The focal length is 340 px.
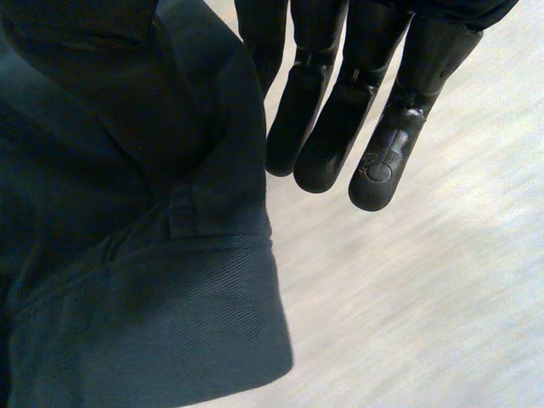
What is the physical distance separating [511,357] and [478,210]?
18.4 cm

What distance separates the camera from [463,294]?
0.413m

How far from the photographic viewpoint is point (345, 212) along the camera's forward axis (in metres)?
0.424

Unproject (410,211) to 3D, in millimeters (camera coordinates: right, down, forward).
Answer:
(178, 13, 419)

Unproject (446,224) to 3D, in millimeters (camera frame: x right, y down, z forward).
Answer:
(222, 30, 416)

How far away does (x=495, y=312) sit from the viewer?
1.345 ft

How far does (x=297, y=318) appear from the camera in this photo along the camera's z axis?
1.402ft

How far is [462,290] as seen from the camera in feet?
1.355

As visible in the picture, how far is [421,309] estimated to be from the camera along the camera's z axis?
41.5 cm

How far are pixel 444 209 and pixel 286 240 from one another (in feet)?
0.665

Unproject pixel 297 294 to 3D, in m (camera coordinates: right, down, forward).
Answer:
(0.037, 0.119, 0.427)

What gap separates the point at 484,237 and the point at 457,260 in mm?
44

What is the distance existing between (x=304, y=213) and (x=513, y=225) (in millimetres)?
258

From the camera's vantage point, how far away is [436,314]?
1.358ft

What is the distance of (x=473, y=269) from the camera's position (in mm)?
413

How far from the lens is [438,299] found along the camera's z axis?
0.414m

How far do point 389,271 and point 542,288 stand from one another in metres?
0.186

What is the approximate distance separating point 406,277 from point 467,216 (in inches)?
4.21
